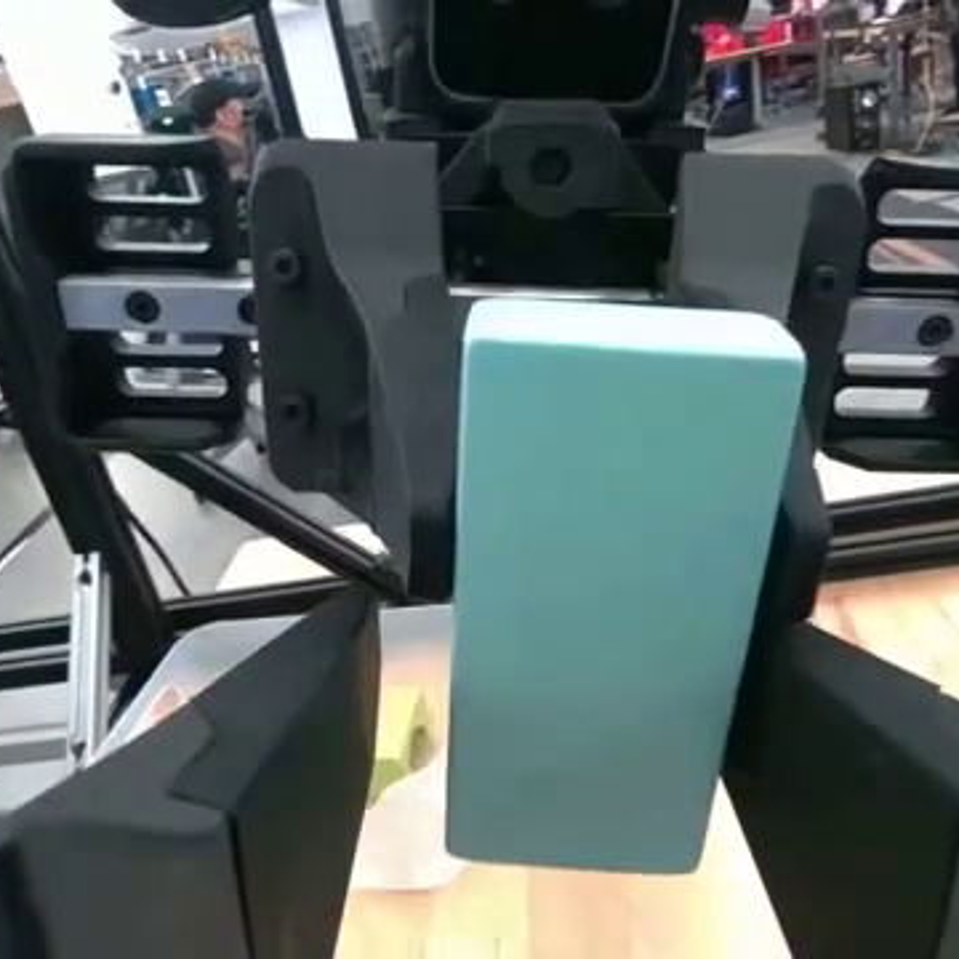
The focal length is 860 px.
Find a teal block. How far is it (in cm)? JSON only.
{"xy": [627, 400], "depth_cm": 7.3}
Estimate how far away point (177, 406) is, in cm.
16.7
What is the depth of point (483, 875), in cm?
42.8
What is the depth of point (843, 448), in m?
0.17
